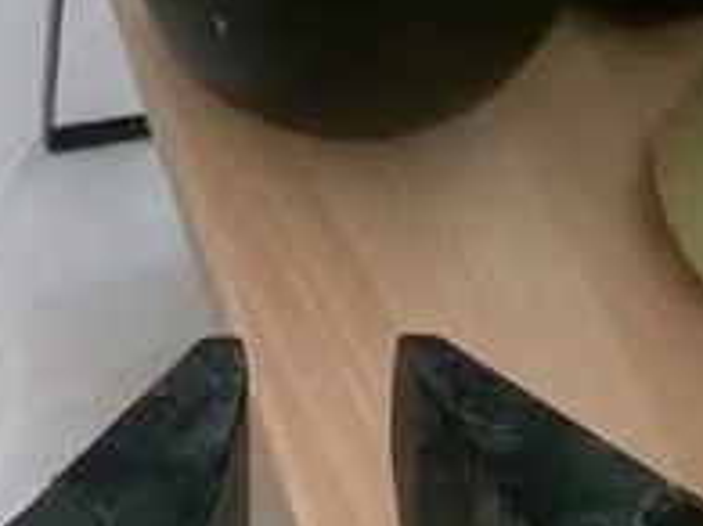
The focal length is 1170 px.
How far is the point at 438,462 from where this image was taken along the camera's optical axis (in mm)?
89

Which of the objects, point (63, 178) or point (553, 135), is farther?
point (63, 178)

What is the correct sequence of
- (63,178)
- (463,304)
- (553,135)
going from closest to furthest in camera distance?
(463,304) < (553,135) < (63,178)

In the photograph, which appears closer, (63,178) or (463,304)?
(463,304)

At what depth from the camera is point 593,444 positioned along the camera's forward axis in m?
0.082

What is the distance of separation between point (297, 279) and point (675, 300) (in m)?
0.094

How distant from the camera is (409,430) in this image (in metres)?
0.097

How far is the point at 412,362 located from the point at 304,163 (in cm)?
18.5

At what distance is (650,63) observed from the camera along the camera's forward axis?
1.073 feet

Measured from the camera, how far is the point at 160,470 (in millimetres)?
75

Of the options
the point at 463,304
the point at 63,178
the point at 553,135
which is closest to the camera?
the point at 463,304

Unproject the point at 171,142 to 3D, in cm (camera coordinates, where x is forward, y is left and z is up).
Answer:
(28.0, 4.4, 2.9)

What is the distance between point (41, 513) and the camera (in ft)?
0.225

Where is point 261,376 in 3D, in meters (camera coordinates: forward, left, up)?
(0.252, 0.020, -0.024)

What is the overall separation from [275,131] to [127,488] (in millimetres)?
216

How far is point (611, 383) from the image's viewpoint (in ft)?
0.908

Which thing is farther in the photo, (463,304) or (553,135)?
(553,135)

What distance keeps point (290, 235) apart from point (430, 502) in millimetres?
182

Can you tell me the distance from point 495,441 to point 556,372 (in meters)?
0.195

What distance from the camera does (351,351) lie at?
0.262m

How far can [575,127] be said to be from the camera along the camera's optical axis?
310 mm

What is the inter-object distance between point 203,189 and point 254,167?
0.014 m

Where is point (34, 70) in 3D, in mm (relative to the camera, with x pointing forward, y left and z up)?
(459, 129, 78)
